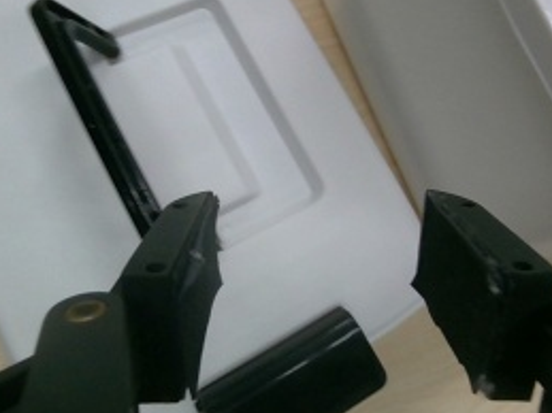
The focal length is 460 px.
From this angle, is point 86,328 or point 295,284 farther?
point 295,284

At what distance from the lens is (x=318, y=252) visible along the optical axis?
0.649 ft

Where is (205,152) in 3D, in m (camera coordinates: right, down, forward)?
(-0.030, -0.023, 0.199)

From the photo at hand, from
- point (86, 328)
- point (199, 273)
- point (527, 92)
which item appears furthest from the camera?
point (527, 92)

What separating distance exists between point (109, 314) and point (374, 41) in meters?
0.188

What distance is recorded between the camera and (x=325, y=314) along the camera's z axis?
0.631 feet

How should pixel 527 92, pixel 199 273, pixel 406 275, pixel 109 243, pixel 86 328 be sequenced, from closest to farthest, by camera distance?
pixel 86 328, pixel 199 273, pixel 527 92, pixel 109 243, pixel 406 275

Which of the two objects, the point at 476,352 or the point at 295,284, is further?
the point at 295,284

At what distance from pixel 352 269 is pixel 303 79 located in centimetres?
8.9

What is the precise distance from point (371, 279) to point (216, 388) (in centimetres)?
7.8

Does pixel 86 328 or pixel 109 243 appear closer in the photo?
pixel 86 328

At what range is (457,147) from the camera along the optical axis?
0.186 meters

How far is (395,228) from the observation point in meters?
0.206

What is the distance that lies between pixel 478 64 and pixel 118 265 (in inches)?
5.99

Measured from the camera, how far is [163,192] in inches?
7.55

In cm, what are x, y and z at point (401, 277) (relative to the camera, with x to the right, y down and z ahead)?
(5.5, 3.1, 20.2)

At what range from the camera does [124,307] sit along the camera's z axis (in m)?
0.071

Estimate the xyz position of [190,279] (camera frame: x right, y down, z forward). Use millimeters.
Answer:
(-15, 13, 81)

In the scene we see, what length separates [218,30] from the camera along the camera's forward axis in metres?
0.213

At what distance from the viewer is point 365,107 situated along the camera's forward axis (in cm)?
24.3

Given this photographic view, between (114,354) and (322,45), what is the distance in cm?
21.8

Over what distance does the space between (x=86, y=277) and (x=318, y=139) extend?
113 mm

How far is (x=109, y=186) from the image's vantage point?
18.6 cm
